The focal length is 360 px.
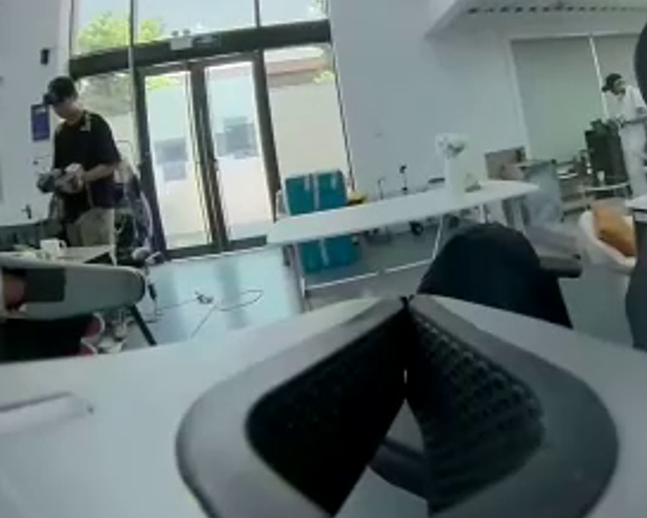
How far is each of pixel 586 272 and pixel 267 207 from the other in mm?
3441

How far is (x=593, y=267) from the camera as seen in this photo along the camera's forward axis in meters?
1.945

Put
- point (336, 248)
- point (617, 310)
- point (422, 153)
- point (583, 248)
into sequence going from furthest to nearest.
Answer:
point (422, 153)
point (336, 248)
point (583, 248)
point (617, 310)

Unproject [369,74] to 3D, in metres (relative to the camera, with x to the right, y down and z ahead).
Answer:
(0.480, -2.097, 3.764)

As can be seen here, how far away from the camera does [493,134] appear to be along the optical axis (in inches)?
151.67

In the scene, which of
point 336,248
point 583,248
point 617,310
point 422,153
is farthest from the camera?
point 422,153

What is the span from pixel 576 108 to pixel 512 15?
1562 mm

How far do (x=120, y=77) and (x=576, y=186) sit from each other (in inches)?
234.02

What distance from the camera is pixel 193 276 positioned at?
3.818m

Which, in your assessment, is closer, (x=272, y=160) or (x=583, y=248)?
(x=583, y=248)

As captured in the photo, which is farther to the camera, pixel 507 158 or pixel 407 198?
pixel 507 158

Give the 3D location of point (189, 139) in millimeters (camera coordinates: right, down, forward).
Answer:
(-1667, -1343, 4212)

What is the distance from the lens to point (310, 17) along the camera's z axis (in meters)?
3.705

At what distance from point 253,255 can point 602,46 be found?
213.46 inches

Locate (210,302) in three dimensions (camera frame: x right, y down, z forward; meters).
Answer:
(-0.889, 0.367, 3.029)

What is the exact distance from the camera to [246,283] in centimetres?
337.3

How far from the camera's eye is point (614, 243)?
1.844 metres

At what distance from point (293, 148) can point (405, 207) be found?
2972 millimetres

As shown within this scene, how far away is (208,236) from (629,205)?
13.973 ft

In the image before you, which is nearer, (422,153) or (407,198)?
(407,198)

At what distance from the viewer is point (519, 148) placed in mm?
3832

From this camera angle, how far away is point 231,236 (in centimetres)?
451.0

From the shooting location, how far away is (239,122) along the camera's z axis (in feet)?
13.595
